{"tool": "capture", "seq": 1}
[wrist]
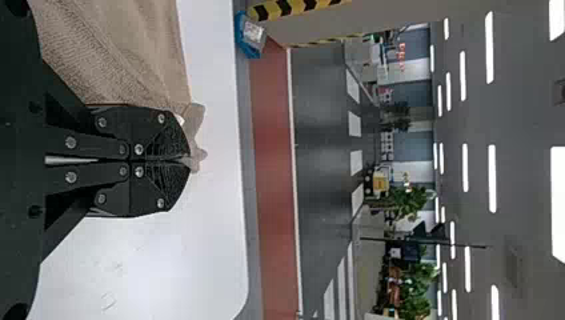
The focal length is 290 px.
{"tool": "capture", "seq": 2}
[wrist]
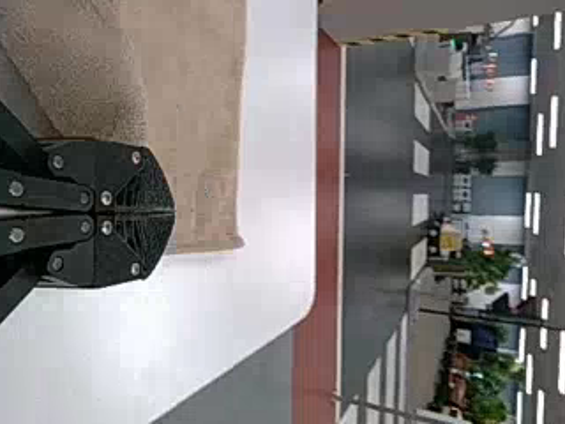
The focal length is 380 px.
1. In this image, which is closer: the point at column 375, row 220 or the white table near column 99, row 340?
the white table near column 99, row 340
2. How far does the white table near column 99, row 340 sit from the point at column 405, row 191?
5.83 metres
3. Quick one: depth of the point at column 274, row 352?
2.20 metres
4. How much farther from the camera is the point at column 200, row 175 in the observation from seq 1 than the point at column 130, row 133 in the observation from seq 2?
0.16 metres
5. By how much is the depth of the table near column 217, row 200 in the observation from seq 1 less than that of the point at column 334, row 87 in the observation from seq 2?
2.49 metres
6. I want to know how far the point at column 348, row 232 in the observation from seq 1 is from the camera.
5.94 metres
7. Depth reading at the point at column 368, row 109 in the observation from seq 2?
3.83 metres
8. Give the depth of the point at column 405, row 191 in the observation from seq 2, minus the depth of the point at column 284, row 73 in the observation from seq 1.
2.76 metres
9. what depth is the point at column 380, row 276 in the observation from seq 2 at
4.51 metres
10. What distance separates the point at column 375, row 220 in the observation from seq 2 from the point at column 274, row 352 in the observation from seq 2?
2.39 metres
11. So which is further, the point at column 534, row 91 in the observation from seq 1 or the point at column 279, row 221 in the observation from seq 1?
the point at column 534, row 91 in the observation from seq 1
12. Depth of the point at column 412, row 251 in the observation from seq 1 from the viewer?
12.40 metres
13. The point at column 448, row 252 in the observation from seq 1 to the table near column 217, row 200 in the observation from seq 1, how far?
11.91 metres
